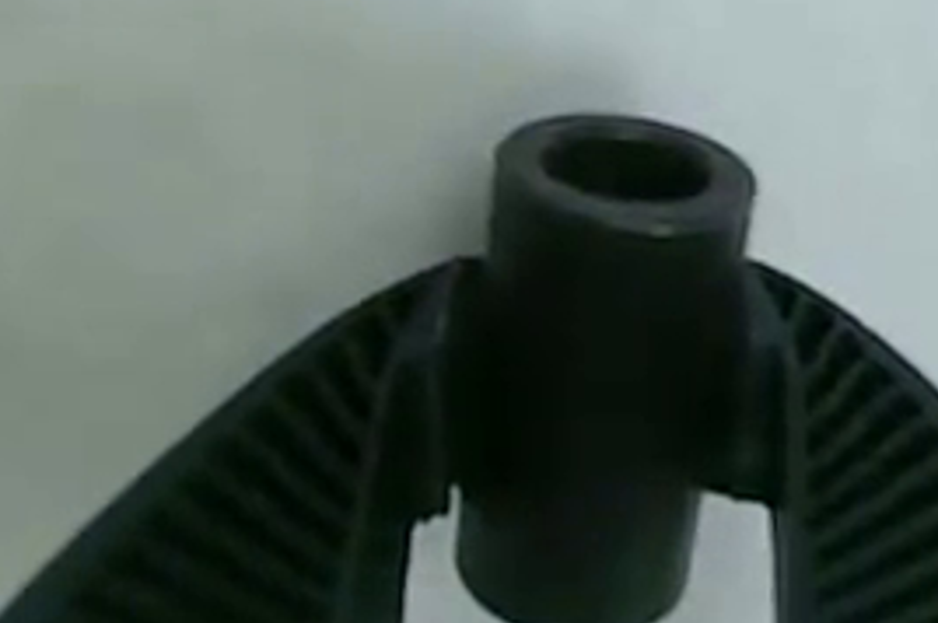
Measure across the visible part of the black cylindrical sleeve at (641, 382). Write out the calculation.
Actual span ~ 1.9 cm
Endpoints: (484, 364), (737, 394)
Span in pixels = sqrt((737 - 484)**2 + (394 - 364)**2) = 255 px
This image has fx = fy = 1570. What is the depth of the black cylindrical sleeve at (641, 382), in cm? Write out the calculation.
Distance from the camera = focal length * actual span / span in pixels = 1570 * 1.9 / 255 = 11.7 cm
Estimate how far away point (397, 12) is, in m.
0.120
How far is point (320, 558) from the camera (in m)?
0.096
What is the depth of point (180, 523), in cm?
9.7
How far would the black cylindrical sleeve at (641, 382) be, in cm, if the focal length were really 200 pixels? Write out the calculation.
Distance from the camera = focal length * actual span / span in pixels = 200 * 1.9 / 255 = 1.5 cm
